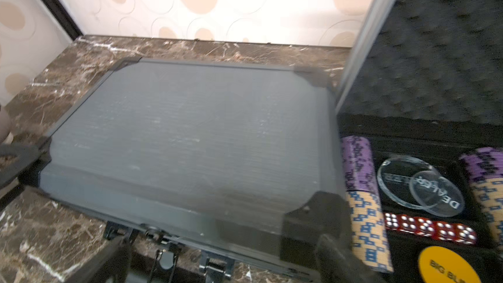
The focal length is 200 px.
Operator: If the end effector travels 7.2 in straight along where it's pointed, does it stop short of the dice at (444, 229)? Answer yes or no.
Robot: No.
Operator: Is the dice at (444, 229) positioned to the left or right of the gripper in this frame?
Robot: Right.
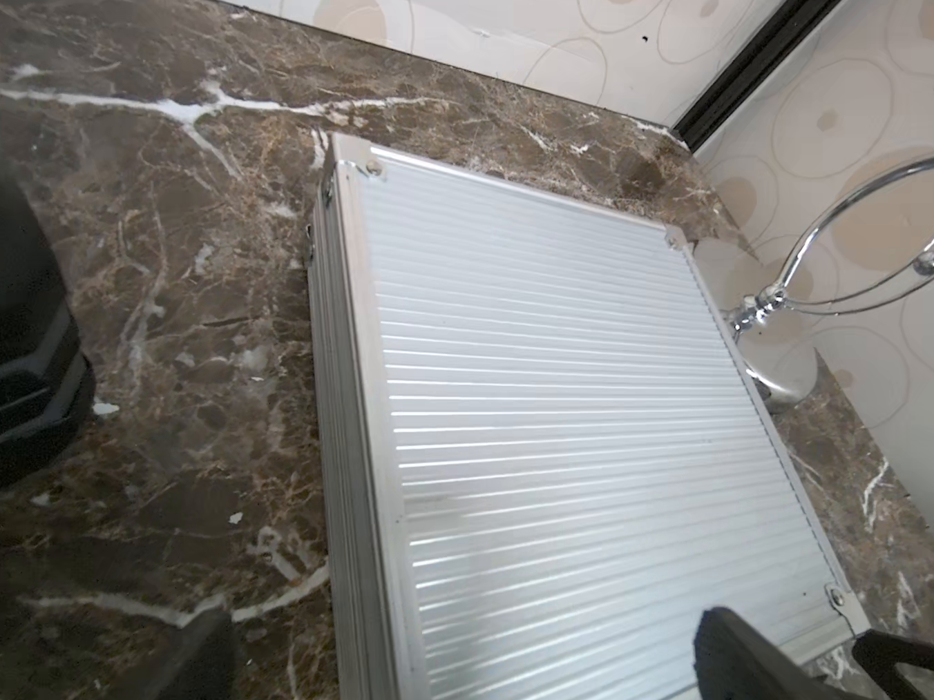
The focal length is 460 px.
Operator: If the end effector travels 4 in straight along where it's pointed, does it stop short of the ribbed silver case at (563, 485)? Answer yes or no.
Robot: No.
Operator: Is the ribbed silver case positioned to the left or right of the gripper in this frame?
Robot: Right.
